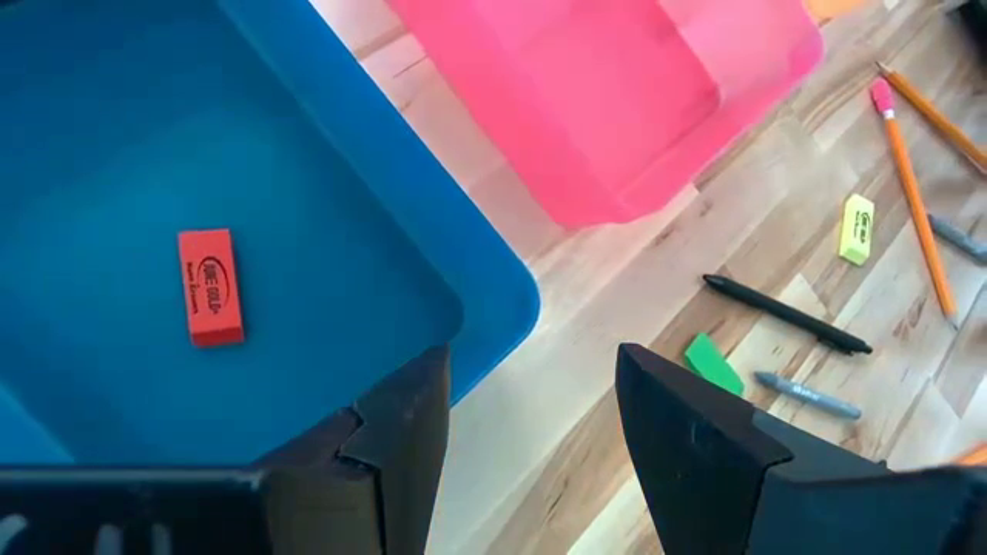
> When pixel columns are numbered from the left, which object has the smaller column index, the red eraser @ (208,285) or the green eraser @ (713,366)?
the red eraser
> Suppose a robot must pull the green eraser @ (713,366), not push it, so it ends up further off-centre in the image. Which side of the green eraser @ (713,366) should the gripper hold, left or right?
right
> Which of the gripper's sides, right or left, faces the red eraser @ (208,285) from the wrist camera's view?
left
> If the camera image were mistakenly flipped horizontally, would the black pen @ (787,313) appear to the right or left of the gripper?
left
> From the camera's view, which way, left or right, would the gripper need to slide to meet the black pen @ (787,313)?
right
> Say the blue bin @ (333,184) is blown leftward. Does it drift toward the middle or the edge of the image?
the edge
